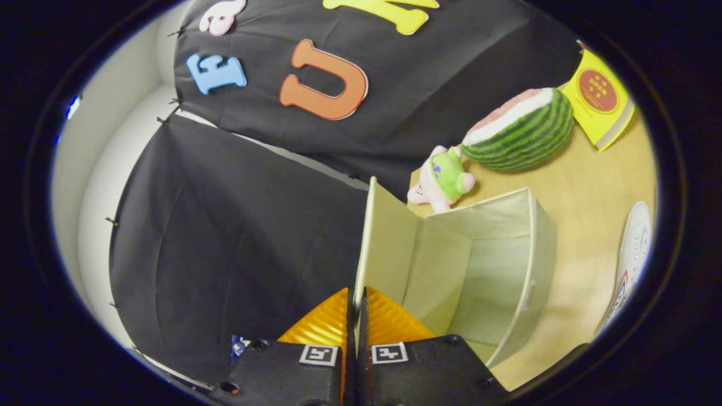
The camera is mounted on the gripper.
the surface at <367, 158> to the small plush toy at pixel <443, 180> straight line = 47.7 centimetres
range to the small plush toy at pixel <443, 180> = 46.1 centimetres
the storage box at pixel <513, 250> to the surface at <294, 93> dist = 82.2 centimetres
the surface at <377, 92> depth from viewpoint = 54.5 centimetres
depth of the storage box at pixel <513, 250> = 28.2 centimetres
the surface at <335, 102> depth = 61.8 centimetres
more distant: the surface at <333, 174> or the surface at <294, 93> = the surface at <333, 174>
